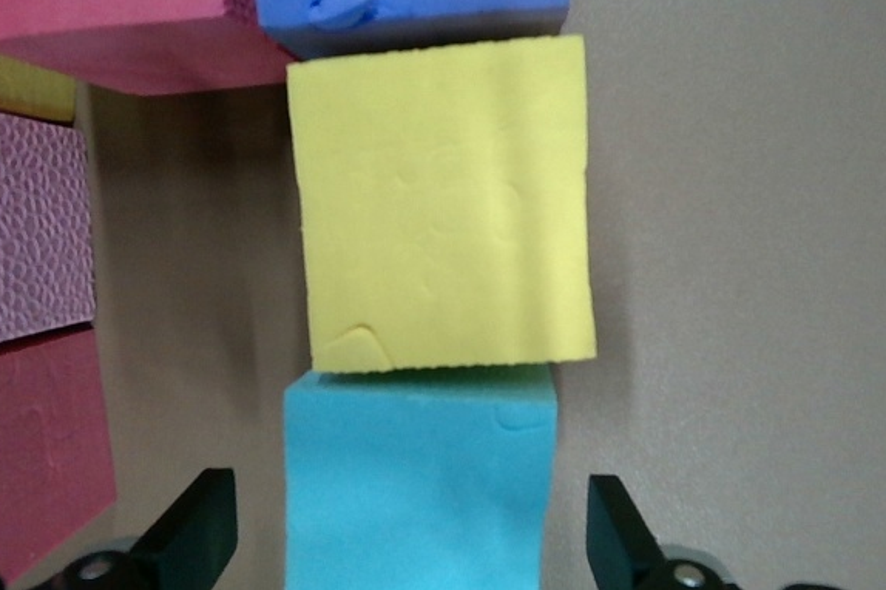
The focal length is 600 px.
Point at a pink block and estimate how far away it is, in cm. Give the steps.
Pixel: (33, 465)
Edge pixels: (33, 339), (33, 564)
Size in pixels = 564 - 339 = 225 px
Real size ~ 6.1 cm
Distance from the camera = focal length * real size / size in pixels = 600 * 6.1 / 225 = 16.3 cm
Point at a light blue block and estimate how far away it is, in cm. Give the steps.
Pixel: (420, 471)
Edge pixels: (287, 504), (545, 504)
Size in pixels = 545 - 287 = 258 px
Real size ~ 5.4 cm
Distance from the camera = focal length * real size / size in pixels = 600 * 5.4 / 258 = 12.6 cm
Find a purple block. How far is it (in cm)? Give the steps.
Pixel: (22, 252)
Edge pixels: (23, 118), (23, 335)
Size in pixels = 335 - 118 = 217 px
Real size ~ 5.9 cm
Distance from the camera = focal length * real size / size in pixels = 600 * 5.9 / 217 = 16.3 cm
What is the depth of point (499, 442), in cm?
12.0
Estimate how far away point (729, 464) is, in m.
0.17
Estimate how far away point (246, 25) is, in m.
0.12
